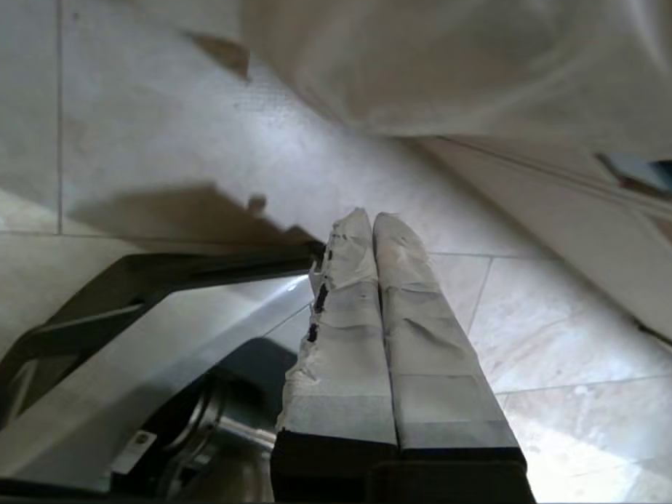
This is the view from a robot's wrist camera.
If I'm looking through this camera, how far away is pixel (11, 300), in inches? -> 24.6 inches.
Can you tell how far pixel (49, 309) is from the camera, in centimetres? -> 64.7 centimetres.
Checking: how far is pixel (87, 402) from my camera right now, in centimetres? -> 43.9 centimetres.
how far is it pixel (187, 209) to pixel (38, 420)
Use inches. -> 13.0 inches.
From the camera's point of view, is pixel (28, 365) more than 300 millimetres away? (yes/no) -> Yes.
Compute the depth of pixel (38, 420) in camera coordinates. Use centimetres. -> 43.0 centimetres.
